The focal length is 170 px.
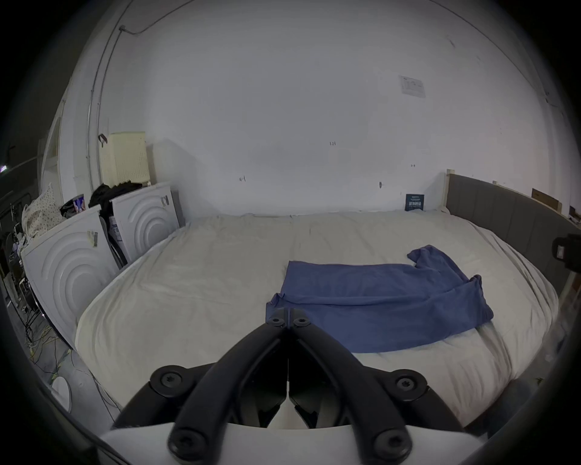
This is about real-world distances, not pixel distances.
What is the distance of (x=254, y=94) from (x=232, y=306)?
1253mm

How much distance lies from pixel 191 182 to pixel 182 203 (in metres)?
0.23

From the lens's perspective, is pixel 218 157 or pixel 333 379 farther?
pixel 218 157

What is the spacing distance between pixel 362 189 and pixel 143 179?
1.72 meters

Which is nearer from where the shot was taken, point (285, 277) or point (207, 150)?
point (285, 277)

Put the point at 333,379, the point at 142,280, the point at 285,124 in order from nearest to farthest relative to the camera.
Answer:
the point at 333,379 → the point at 142,280 → the point at 285,124

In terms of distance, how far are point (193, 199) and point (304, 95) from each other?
1.15 meters

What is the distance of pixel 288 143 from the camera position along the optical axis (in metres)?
1.05

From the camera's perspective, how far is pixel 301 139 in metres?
1.03

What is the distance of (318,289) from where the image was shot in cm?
44.6

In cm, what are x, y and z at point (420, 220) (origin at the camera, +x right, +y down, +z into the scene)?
(78.1, -7.9, 84.8)

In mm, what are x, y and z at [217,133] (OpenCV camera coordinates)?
(-534, -731, 1046)

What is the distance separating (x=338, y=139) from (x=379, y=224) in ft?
2.02

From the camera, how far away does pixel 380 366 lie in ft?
0.76

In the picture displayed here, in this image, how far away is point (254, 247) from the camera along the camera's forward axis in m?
0.70

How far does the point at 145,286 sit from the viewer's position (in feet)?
1.50

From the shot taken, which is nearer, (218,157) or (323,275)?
(323,275)

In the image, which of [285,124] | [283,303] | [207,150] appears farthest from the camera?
[207,150]

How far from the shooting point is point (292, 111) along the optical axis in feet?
3.13

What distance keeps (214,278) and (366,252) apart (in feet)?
1.78

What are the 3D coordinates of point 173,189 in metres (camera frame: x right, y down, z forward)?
(-1.018, -0.386, 1.248)

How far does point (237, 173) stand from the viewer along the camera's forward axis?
1159 mm

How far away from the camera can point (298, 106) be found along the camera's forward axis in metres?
0.94
